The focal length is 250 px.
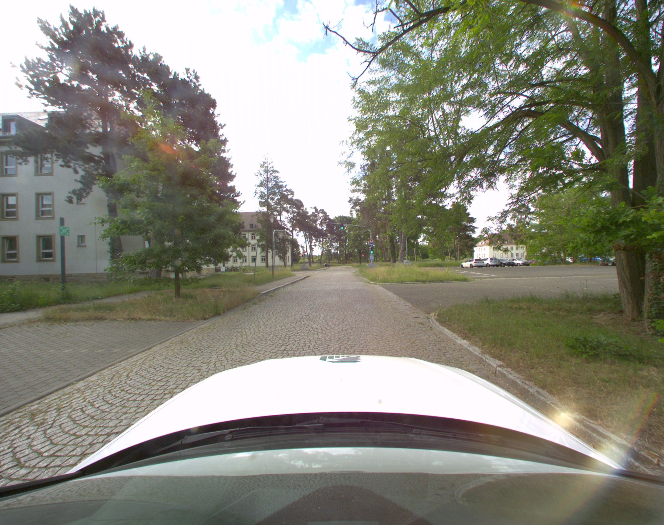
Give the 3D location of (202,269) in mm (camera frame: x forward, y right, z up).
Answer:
(10083, -5446, -332)

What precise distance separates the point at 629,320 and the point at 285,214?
52.4 m

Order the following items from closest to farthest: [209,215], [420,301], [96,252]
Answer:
[420,301] < [209,215] < [96,252]

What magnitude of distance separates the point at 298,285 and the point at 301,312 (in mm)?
9860

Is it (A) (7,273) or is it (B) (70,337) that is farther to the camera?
(A) (7,273)

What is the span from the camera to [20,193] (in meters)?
20.4

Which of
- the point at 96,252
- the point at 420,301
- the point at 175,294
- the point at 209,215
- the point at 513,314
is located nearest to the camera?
the point at 513,314

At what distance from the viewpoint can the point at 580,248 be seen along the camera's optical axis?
2.94 m

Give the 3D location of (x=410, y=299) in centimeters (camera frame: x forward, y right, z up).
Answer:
(965, 287, -149)

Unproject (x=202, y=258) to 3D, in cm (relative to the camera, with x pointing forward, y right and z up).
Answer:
(926, -499, 8)

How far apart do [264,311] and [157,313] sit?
3339 mm

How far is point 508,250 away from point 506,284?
7480mm

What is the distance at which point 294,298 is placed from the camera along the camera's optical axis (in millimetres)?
10583

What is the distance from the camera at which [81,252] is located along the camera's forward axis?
20275mm

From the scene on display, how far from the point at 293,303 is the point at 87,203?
2262 cm

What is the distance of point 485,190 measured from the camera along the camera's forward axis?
22.1 ft

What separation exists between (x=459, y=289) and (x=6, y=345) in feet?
48.1

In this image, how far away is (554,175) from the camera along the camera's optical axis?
127 inches

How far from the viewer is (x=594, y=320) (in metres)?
4.92

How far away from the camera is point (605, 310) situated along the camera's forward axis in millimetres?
5250

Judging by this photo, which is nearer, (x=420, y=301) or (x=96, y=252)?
(x=420, y=301)

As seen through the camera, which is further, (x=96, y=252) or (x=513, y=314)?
(x=96, y=252)

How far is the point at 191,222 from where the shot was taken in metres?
10.9
